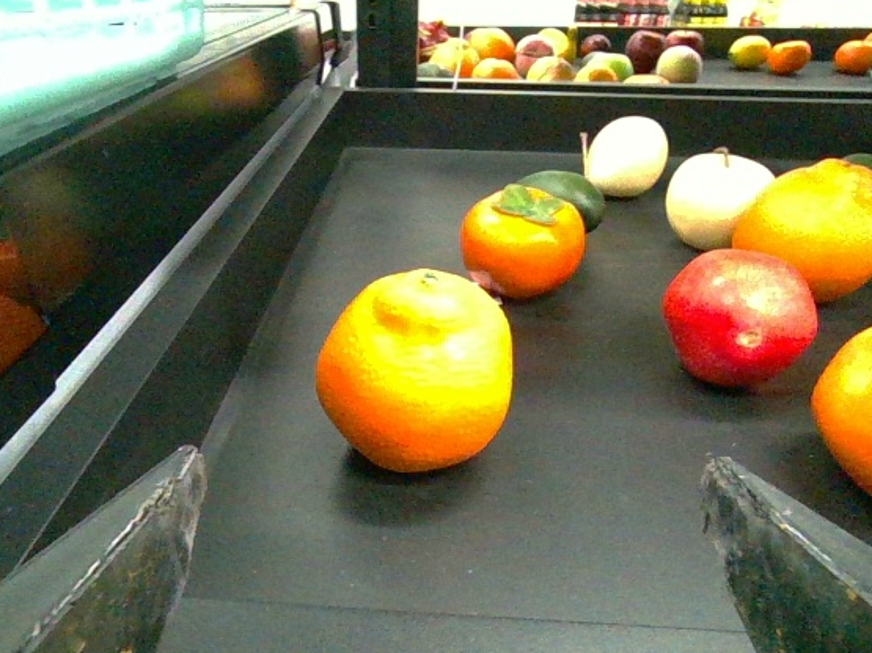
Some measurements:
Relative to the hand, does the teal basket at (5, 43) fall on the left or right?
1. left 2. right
1. left

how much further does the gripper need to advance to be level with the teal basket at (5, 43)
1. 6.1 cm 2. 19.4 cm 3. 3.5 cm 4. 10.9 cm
2. 19.4 cm

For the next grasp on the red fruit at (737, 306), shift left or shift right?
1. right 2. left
1. right

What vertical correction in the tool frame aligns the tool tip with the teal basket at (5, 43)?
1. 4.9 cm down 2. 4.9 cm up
2. 4.9 cm up

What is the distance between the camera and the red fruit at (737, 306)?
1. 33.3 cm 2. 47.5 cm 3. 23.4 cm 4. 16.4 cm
1. 33.3 cm

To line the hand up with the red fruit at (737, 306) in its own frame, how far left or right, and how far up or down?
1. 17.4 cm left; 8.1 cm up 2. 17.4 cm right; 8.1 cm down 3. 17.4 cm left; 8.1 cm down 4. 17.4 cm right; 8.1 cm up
2. 17.4 cm right; 8.1 cm down

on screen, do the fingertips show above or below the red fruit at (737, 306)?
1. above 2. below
2. below

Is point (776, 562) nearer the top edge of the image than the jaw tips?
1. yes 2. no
2. no

